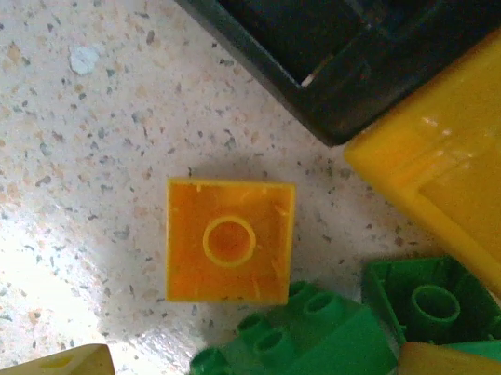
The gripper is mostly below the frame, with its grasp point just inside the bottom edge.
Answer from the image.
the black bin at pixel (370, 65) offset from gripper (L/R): right: 2.0 cm
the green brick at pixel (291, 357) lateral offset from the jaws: right: 0.8 cm
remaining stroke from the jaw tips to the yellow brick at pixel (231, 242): 1.6 cm
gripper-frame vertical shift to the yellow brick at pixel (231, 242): up: 2.6 cm
